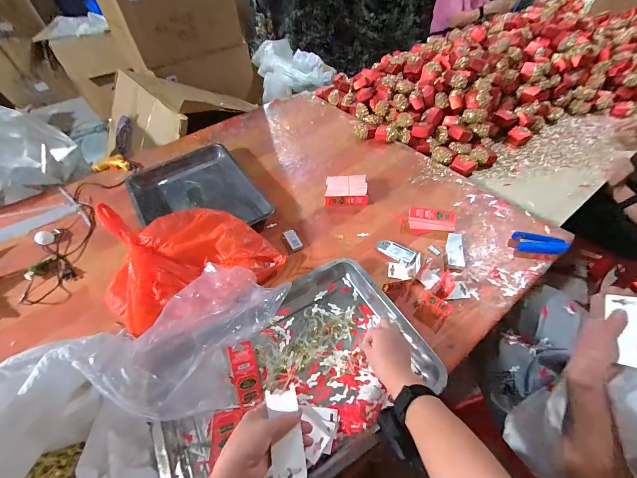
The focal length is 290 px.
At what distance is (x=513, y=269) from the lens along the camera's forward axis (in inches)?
27.35

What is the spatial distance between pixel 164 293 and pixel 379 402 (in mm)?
489

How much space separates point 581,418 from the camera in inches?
19.51

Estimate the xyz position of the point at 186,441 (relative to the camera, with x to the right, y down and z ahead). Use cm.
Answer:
(-22.8, 34.9, 49.2)

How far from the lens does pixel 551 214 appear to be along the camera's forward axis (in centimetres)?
83.3

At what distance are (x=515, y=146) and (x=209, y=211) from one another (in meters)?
1.09

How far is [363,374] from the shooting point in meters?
0.56

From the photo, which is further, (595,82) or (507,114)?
(595,82)

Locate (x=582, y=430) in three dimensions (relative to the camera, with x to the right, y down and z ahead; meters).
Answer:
(0.449, 0.327, 0.483)

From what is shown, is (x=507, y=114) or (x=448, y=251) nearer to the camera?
(x=448, y=251)

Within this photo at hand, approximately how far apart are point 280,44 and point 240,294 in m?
1.95

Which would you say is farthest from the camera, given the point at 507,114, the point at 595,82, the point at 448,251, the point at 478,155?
the point at 595,82

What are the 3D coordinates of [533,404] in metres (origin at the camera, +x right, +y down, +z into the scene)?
(0.461, 0.356, 0.609)

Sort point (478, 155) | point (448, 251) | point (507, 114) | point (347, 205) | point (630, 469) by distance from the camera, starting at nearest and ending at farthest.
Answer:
point (630, 469), point (448, 251), point (347, 205), point (478, 155), point (507, 114)

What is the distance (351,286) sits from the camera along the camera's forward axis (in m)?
0.70

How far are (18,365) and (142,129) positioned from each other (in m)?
1.11

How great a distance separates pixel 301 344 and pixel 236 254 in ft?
0.84

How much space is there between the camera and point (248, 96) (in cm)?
204.1

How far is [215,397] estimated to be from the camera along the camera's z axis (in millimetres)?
533

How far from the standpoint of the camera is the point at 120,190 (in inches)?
37.90

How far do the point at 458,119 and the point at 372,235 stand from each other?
2.011 feet

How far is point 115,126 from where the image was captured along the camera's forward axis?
1417 millimetres

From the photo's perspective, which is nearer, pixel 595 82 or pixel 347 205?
pixel 347 205
